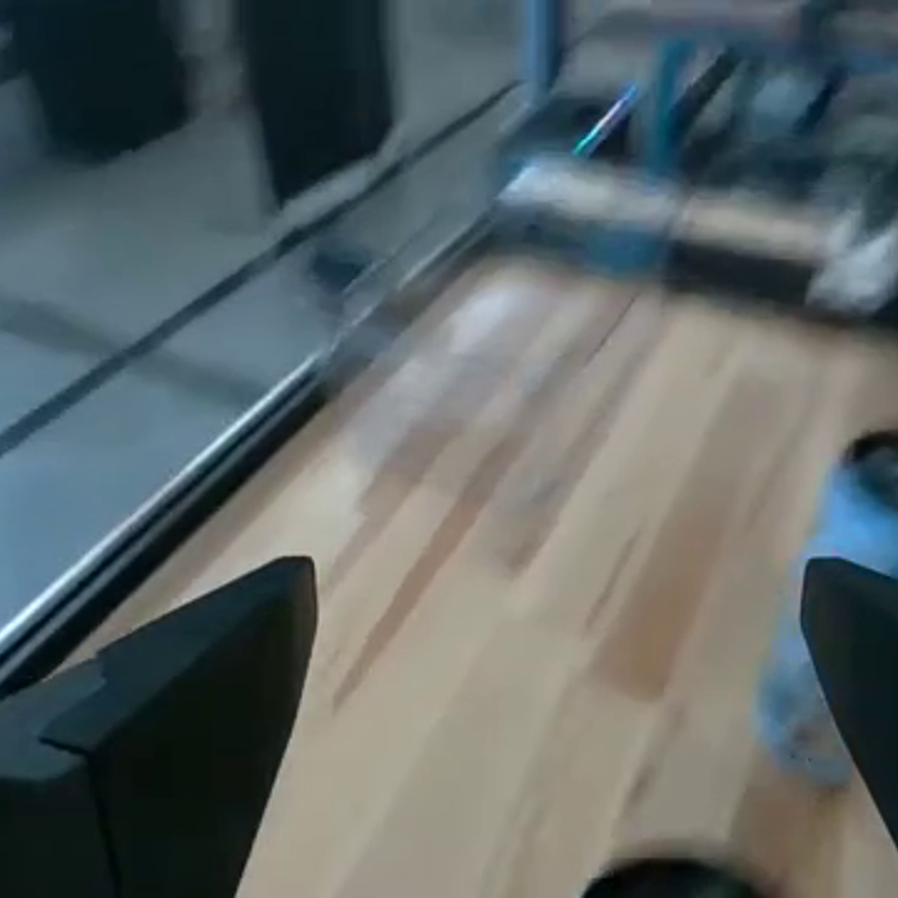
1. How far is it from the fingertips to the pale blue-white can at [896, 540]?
19.1 centimetres
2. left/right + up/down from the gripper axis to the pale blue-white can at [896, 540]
right: 11.8 centimetres / down: 5.8 centimetres
